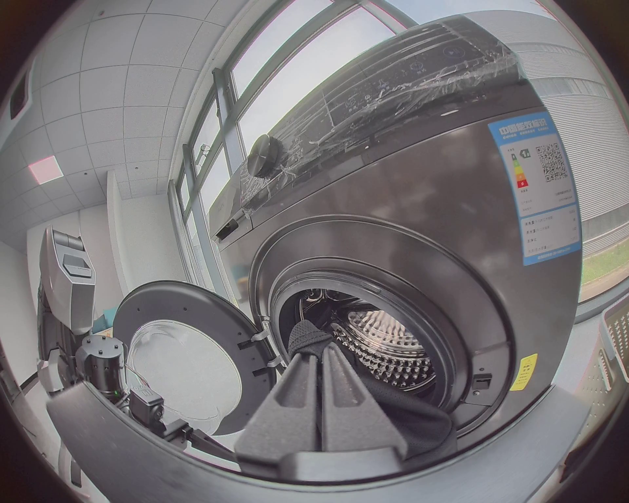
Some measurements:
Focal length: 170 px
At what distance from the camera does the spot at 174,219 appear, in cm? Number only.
294.2
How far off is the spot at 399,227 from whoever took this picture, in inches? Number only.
5.4
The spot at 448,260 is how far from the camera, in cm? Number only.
11.9
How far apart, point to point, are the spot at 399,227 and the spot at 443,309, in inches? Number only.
3.6
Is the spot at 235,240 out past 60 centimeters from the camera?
no
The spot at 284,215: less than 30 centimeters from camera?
yes
